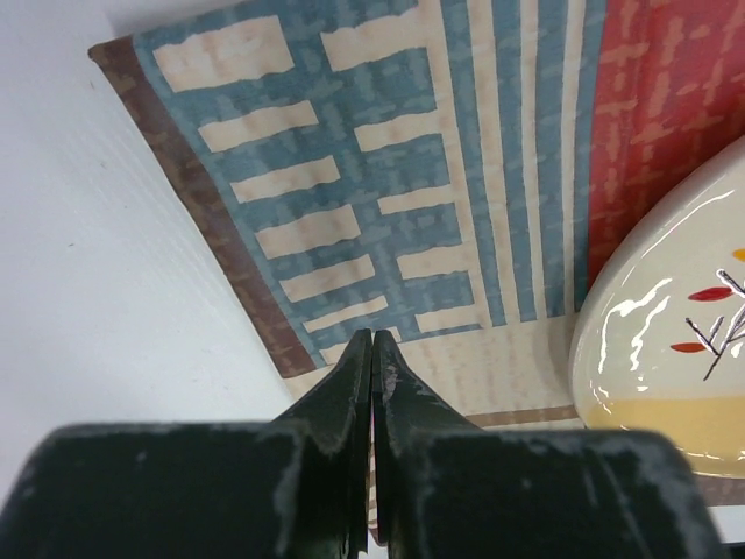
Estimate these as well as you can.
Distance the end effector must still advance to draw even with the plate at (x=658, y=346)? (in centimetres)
1.2 cm
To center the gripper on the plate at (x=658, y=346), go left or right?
right
